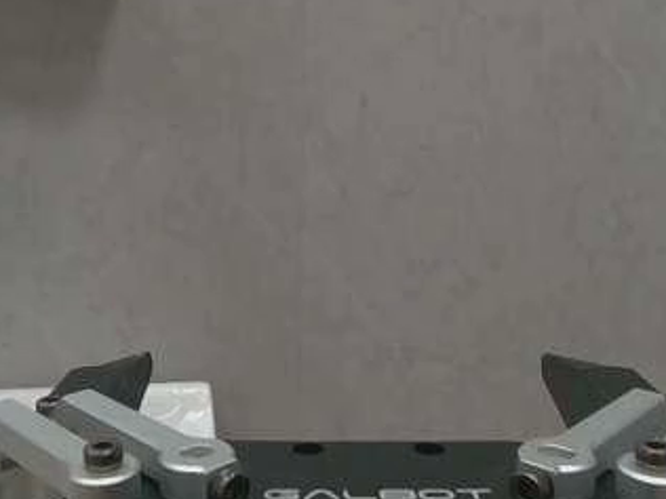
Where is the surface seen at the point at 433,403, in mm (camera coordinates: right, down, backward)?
(98, 151, -833)

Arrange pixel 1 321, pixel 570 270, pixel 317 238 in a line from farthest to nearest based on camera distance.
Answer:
pixel 570 270, pixel 317 238, pixel 1 321

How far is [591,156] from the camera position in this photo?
847 mm

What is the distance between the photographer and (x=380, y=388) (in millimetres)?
818

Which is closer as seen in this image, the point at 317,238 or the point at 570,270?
the point at 317,238

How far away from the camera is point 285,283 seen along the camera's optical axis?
0.782m

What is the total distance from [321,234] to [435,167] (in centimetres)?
13.1

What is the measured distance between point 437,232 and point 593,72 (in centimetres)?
23.5

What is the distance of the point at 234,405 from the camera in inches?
30.81

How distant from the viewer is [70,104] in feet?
2.341

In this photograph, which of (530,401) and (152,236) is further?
(530,401)

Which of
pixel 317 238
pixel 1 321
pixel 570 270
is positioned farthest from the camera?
pixel 570 270

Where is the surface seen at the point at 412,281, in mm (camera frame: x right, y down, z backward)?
(77, 30, -814)

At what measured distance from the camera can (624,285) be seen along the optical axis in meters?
0.872

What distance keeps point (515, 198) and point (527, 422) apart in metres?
0.229

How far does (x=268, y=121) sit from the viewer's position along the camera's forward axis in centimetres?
76.1

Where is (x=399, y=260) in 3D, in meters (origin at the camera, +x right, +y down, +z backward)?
(0.064, 0.009, -0.808)

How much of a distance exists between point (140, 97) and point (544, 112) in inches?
15.80

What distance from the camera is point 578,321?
33.96 inches

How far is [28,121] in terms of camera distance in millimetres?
706

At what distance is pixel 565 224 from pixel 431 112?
0.185 m

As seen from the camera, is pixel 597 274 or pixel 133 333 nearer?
pixel 133 333

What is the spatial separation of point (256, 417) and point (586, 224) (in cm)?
38.7
